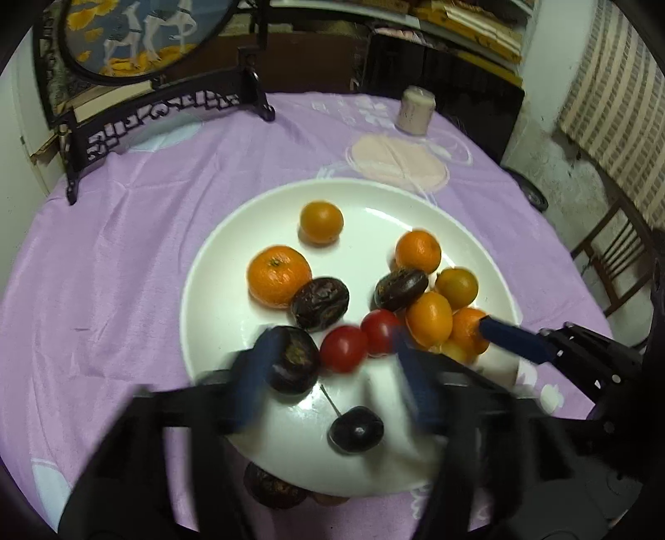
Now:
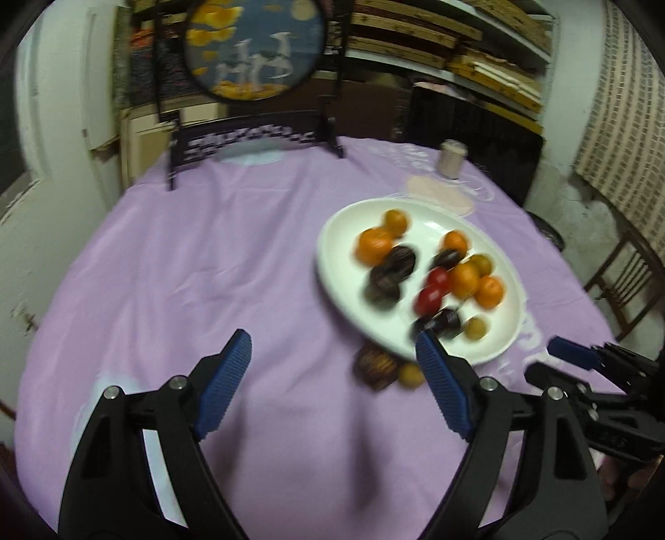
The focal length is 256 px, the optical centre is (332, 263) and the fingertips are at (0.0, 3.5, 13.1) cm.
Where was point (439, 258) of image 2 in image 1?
[391, 287]
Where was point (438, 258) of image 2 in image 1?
[390, 288]
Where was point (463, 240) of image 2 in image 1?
[432, 246]
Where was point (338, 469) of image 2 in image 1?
out of view
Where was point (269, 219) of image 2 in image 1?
[153, 233]
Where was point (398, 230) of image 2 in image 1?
[324, 234]
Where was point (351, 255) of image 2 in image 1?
[245, 291]
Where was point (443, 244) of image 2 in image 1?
[399, 257]
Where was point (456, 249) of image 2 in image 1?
[421, 265]
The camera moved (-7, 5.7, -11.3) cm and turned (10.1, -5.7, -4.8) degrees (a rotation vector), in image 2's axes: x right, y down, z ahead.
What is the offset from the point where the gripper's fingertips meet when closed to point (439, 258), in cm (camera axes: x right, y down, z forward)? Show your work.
In image 1: (391, 287)
Lens distortion: small
Without the rotation = (391, 287) rotated by (-10.1, 5.7, 4.8) degrees = (417, 342)
Disparity in y = 342 - 258 = 84 px
Pixels from centre = 342 - 263 = 79 px
Depth = (focal length * move down - pixels from centre * move ahead) / disparity = (256 * 5.7 - 79 * (-11.3)) / 84 = (1459.2 - (-892.7)) / 84 = 2351.9 / 84 = 28.0 cm
Right of the camera ~ 12.4 cm
Down from the camera ~ -0.6 cm
Offset = (right, down, depth) - fingertips = (12.4, -0.6, 28.0) - (0.0, 3.5, 13.1) = (12.4, -4.1, 14.9) cm
Between the fingers? no
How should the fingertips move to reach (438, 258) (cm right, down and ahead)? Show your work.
In image 1: (390, 288)
Lens distortion: small
Without the rotation = (390, 288) rotated by (-10.1, 5.7, 4.8) degrees = (416, 343)
Disparity in y = 343 - 258 = 85 px
Pixels from centre = 343 - 263 = 80 px
Depth = (focal length * move down - pixels from centre * move ahead) / disparity = (256 * 5.7 - 80 * (-11.3)) / 85 = (1459.2 - (-904)) / 85 = 2363.2 / 85 = 27.8 cm
Right of the camera ~ 12.3 cm
Down from the camera ~ -0.5 cm
Offset = (right, down, depth) - fingertips = (12.3, -0.5, 27.8) - (0.0, 3.5, 13.1) = (12.3, -4.0, 14.7) cm
Between the fingers? no
